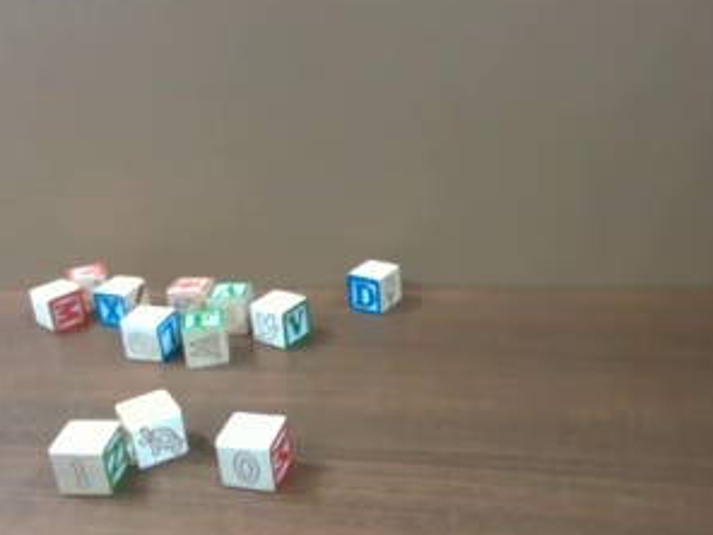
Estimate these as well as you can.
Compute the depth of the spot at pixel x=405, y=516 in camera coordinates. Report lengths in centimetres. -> 38.3 cm.
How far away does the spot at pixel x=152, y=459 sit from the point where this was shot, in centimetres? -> 43.4 cm.
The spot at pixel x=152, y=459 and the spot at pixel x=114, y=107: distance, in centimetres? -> 30.9 cm.
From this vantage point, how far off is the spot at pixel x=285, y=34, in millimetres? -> 577 mm.
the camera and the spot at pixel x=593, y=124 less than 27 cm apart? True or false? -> False.
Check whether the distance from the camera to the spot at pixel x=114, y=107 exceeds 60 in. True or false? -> False.
